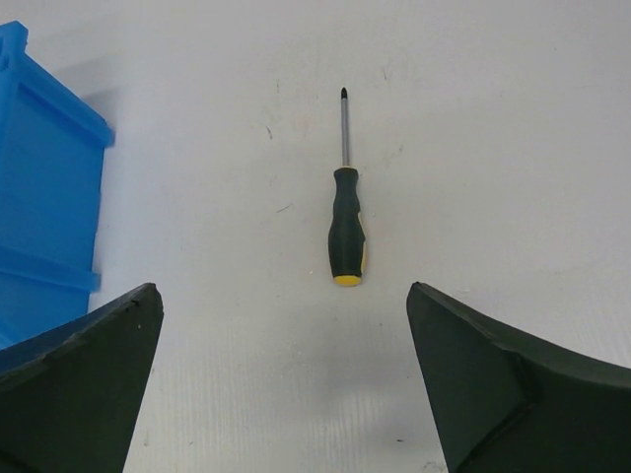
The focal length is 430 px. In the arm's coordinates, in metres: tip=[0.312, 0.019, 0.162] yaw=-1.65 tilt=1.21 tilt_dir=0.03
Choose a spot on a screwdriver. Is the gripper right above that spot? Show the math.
Screwdriver: at (348, 243)
Spot straight below the gripper: (352, 331)
Gap right in the picture ≈ 0.004 m
Gap up in the picture ≈ 0.053 m
Picture right, in the arm's axes = (cos(yaw), sin(yaw)) = (cos(-1.65), sin(-1.65)) = (-0.079, -0.997)
Picture up, in the arm's axes = (-sin(yaw), cos(yaw)) = (0.997, -0.079)
Move = gap right × picture right + gap up × picture up = 0.004 × (-0.079, -0.997) + 0.053 × (0.997, -0.079) = (0.053, -0.008) m
New position = tip + move = (0.312, 0.019) + (0.053, -0.008) = (0.365, 0.011) m
Length of the move = √(0.053² + (-0.008)²) = 0.054 m
Lined up (within 0.02 m)? 0.054 ≥ 0.02, so no
